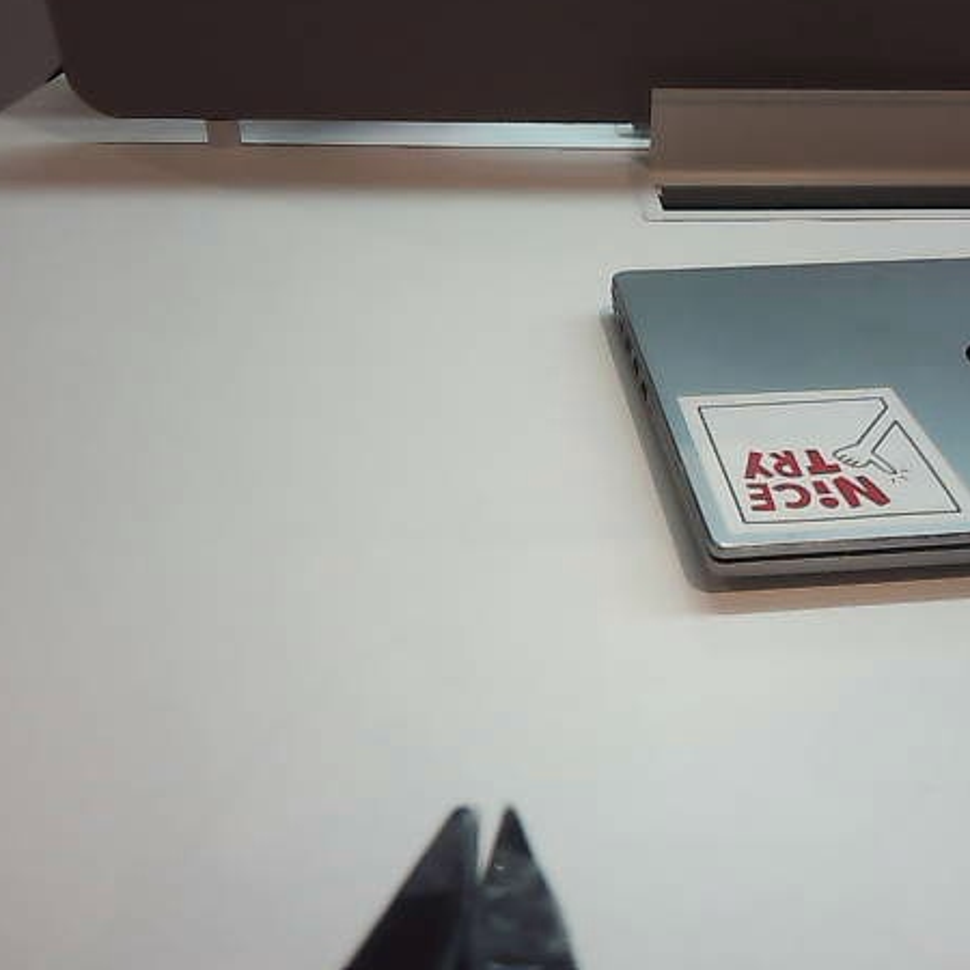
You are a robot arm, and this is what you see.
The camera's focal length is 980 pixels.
- Should the gripper head right in the camera's view if it wants to get sideways closer to the thin silver-grey laptop?
= yes
- If this photo were rotated 180 degrees, would the thin silver-grey laptop end up left of centre?
= yes
